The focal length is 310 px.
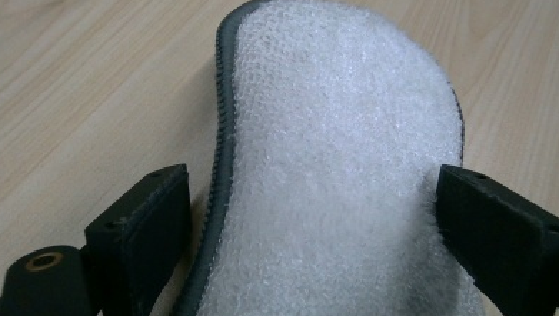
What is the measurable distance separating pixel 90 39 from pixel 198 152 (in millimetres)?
69

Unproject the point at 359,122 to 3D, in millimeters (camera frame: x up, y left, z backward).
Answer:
(12, -26, -101)

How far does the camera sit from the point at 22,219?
0.099 meters

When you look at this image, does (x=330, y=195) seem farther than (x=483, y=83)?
No

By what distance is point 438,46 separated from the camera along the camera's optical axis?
15.0cm

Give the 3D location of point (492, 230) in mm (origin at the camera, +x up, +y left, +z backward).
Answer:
(-17, -50, -71)

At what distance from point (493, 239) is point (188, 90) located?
0.368ft

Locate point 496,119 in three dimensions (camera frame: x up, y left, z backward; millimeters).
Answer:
(17, -97, -136)

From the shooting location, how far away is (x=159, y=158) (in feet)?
0.369

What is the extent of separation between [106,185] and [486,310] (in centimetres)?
12.8

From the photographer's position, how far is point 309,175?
0.090 metres

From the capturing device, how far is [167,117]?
11.9cm

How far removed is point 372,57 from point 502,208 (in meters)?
0.071

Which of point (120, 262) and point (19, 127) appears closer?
point (120, 262)

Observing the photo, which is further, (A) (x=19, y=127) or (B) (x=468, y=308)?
(A) (x=19, y=127)

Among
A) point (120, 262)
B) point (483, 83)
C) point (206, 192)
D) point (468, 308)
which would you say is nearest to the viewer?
point (120, 262)

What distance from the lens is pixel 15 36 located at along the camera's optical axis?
12.7 centimetres

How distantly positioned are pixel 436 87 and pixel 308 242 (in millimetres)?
81

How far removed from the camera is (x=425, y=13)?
15.9 centimetres

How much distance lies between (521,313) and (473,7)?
162mm

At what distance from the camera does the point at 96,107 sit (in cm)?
11.8

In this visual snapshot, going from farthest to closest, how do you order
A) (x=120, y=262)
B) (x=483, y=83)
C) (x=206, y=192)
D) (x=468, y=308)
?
(x=483, y=83) → (x=206, y=192) → (x=468, y=308) → (x=120, y=262)

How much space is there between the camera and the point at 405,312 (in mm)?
80
